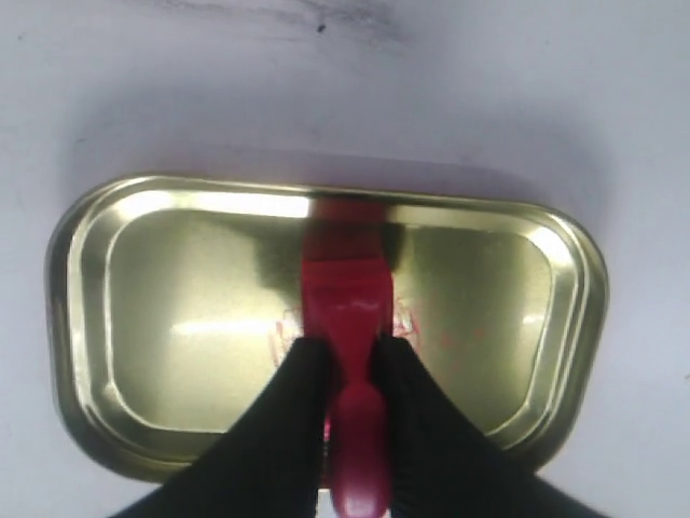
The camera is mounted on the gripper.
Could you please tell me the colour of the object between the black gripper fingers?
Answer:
Red
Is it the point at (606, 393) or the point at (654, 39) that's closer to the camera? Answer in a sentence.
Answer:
In the comparison between the point at (606, 393) and the point at (654, 39), the closer to the camera is the point at (654, 39).
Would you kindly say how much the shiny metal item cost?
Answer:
I can't tell from the photo
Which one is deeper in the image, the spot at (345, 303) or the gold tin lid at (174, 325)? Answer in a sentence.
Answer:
Between the gold tin lid at (174, 325) and the spot at (345, 303), the one lying at greater depth is the gold tin lid.
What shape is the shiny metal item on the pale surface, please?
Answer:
It is a rectangle with rounded corners.
